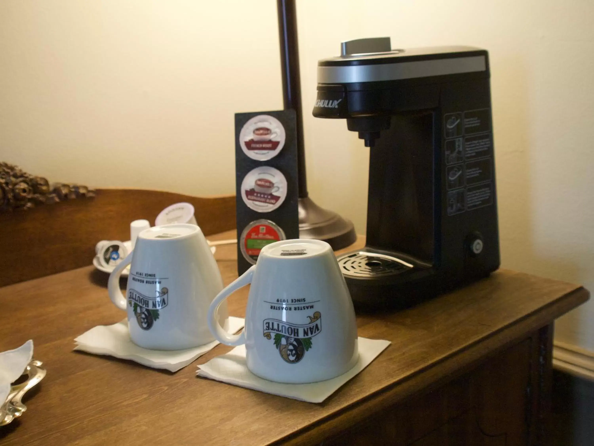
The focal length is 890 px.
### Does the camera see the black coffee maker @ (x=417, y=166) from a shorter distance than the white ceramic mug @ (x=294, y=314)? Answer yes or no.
no

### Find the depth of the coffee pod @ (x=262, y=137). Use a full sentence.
Relative to the camera, the coffee pod @ (x=262, y=137) sits at a depth of 97.2 cm.

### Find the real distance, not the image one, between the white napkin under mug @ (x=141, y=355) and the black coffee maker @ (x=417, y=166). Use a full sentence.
A straight line from the white napkin under mug @ (x=141, y=355) to the black coffee maker @ (x=417, y=166) would be 34.2 cm long.

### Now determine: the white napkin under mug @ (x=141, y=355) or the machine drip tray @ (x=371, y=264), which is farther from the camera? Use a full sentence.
Looking at the white napkin under mug @ (x=141, y=355) and the machine drip tray @ (x=371, y=264), the one further back is the machine drip tray.

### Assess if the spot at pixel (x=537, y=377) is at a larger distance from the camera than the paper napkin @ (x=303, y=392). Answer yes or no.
yes

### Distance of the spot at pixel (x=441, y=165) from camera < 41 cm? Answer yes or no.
no

